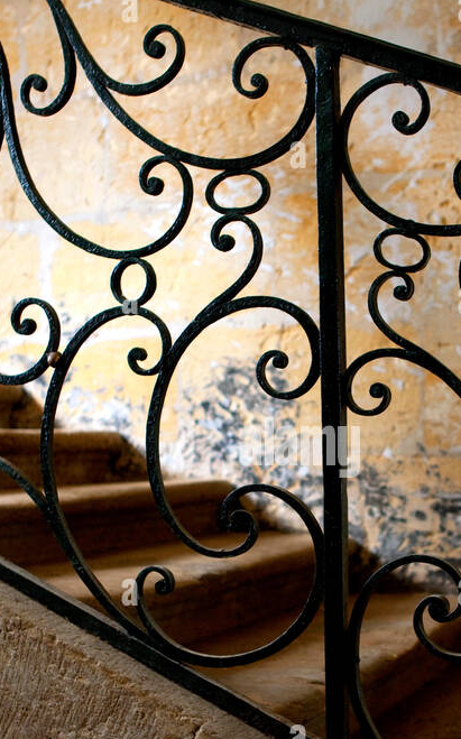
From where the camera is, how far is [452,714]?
2.03m

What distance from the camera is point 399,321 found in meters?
2.90

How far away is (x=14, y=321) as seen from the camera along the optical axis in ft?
4.86

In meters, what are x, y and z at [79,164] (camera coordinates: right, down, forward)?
(-0.51, -0.68, 3.49)

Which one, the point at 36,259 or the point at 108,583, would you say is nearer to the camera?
the point at 108,583

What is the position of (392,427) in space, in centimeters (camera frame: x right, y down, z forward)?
(48, 17, 290)

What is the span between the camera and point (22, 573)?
157 centimetres

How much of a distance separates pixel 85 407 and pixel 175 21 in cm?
127

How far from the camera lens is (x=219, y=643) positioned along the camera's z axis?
6.87 feet

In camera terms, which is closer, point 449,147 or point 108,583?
point 108,583

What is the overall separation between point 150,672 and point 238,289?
60cm

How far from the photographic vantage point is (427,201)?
2901 millimetres

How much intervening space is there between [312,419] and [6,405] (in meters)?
1.03

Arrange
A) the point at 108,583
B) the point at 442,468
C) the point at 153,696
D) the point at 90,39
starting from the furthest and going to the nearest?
the point at 90,39, the point at 442,468, the point at 108,583, the point at 153,696

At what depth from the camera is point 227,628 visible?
2.21 m

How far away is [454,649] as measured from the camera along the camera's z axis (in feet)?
7.98

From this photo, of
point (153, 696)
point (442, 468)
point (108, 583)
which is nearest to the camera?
point (153, 696)

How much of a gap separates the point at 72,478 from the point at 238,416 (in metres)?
0.55

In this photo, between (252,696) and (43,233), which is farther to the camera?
(43,233)

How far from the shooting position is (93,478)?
3.08 meters

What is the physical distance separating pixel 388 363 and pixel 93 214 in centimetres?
118

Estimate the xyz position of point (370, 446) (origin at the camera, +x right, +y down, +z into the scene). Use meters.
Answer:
(0.42, 0.23, 2.91)

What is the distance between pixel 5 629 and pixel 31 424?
1882 millimetres
